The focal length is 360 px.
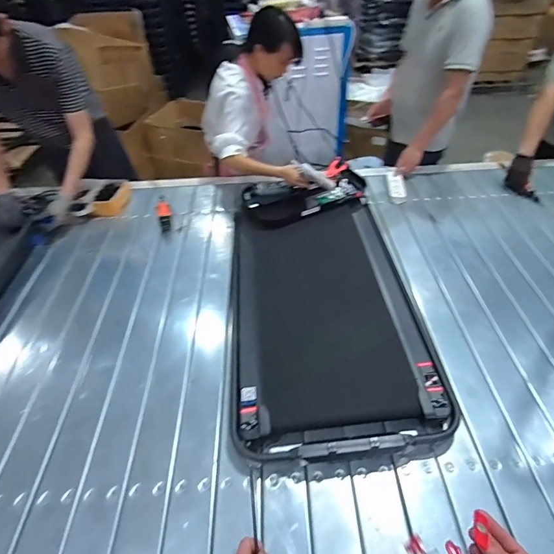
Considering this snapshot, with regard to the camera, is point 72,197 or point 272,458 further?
point 72,197

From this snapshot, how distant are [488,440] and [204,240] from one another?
1.190 metres

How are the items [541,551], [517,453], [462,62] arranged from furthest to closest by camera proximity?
[462,62], [517,453], [541,551]

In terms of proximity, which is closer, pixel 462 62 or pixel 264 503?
pixel 264 503

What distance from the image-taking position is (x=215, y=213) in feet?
5.541

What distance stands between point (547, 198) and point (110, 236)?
6.328 ft

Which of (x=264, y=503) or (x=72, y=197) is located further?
(x=72, y=197)

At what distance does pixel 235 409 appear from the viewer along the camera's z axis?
0.898m

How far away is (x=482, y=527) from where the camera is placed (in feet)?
1.675

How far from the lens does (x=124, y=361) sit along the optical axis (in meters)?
1.110

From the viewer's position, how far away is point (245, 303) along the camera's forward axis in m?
1.139

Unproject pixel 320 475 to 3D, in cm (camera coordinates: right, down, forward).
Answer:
(10.0, 45.5, 83.7)

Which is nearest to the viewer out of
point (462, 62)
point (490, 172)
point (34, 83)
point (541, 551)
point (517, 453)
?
point (541, 551)

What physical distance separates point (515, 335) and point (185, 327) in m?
1.029

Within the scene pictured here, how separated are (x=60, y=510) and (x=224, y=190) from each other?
136.0cm

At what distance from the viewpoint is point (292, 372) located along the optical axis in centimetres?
104.0

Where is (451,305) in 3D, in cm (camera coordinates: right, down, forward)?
(57.3, 9.2, 116.6)

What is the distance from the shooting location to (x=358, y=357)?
1.032m

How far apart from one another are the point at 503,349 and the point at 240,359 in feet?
2.494

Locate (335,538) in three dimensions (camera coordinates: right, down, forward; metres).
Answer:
(0.123, 0.547, 0.767)

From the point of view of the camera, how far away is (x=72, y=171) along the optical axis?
156.2 centimetres

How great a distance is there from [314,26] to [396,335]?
5.888ft

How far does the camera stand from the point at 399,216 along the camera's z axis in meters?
1.513
